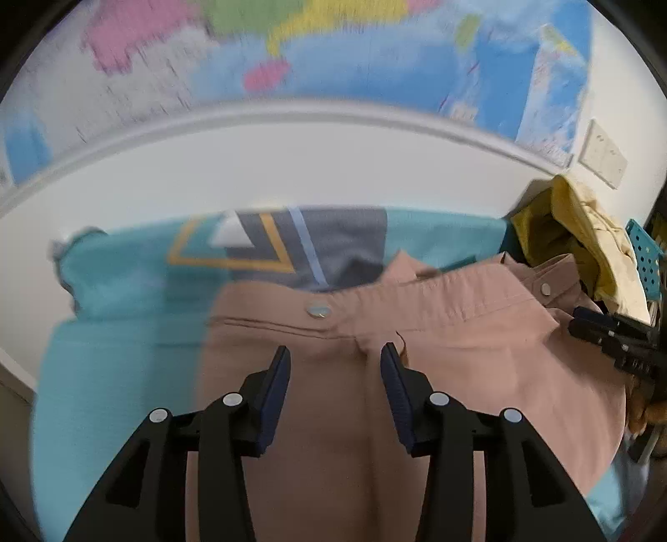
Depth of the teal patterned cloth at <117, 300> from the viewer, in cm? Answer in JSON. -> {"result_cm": 19}
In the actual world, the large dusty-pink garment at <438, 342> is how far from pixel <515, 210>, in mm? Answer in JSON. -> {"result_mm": 280}
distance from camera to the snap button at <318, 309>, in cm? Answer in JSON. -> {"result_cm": 15}
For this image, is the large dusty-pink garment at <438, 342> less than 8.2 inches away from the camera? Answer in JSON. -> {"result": true}
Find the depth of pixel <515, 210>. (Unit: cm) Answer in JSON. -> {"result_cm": 29}
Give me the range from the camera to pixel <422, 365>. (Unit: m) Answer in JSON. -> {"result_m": 0.13}
